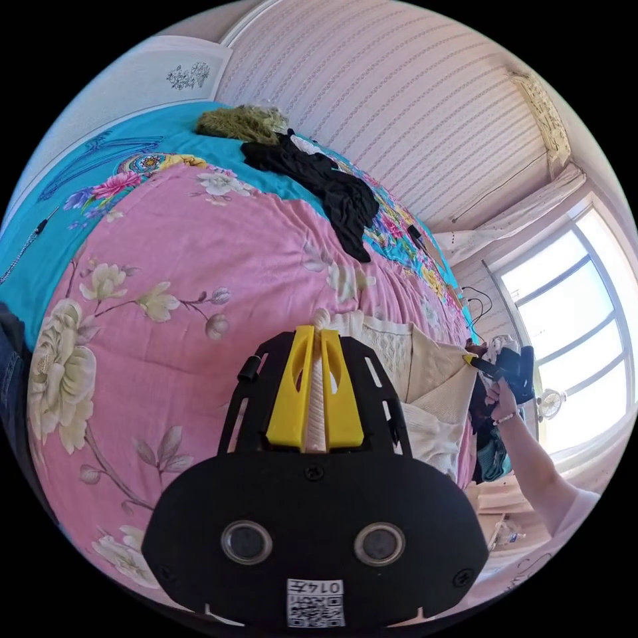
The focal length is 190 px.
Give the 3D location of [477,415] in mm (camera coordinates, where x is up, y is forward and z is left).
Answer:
(-385, 581, -667)

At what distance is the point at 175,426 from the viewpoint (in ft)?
0.520

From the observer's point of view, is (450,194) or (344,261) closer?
(344,261)

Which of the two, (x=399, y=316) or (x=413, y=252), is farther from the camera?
(x=413, y=252)

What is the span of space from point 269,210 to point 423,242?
133.2 cm

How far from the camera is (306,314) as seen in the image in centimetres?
33.1

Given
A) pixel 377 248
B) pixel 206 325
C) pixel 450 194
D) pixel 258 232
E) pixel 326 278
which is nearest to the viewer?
pixel 206 325

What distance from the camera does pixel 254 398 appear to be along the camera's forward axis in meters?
0.073

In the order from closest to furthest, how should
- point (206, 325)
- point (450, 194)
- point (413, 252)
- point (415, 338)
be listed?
point (206, 325) < point (415, 338) < point (413, 252) < point (450, 194)

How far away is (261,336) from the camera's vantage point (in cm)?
26.7

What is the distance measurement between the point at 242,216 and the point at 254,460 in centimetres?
41.4

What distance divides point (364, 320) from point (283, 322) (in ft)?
0.690

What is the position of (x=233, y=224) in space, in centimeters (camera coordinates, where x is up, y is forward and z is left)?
(19.3, 31.0, 17.1)

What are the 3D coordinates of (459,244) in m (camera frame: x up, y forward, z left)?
(0.928, 1.698, -1.585)

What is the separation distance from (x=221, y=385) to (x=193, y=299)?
4.98 inches

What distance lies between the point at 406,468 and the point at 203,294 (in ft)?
0.953

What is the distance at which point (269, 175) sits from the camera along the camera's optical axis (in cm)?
47.5

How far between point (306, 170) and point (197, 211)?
0.511 meters

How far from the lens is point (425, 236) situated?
1419 mm

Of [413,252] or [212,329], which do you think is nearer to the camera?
[212,329]

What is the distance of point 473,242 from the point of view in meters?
1.609

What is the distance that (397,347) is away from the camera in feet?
1.541

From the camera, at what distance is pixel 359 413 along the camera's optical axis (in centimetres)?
6.9
